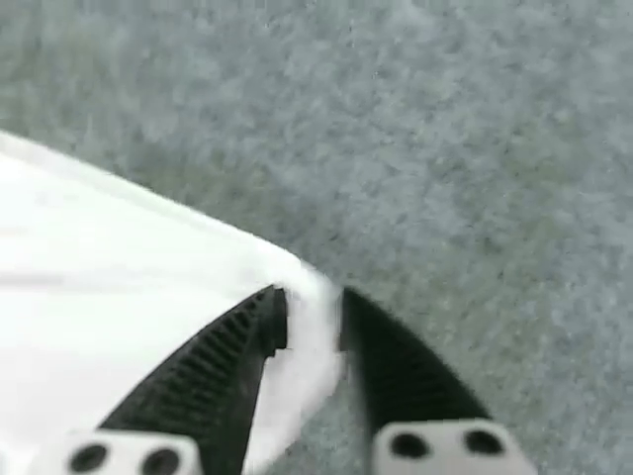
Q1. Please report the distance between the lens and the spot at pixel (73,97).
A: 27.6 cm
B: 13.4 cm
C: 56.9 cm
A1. B

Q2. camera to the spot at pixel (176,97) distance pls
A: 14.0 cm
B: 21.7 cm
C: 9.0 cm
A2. A

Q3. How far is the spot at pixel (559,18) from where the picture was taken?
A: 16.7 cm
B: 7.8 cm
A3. A

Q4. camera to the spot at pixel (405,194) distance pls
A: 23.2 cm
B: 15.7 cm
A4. B

